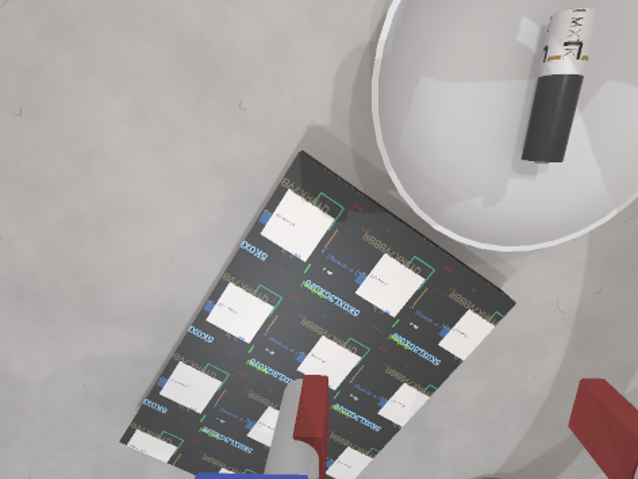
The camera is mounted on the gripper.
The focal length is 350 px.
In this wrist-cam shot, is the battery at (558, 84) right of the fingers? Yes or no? Yes
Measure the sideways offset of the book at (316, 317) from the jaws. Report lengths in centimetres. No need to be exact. Left 5 cm
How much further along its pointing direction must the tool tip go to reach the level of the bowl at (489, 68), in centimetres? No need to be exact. 13 cm
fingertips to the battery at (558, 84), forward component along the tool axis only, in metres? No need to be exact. 0.11 m
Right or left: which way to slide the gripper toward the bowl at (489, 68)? Right
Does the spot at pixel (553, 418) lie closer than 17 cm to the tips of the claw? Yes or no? No
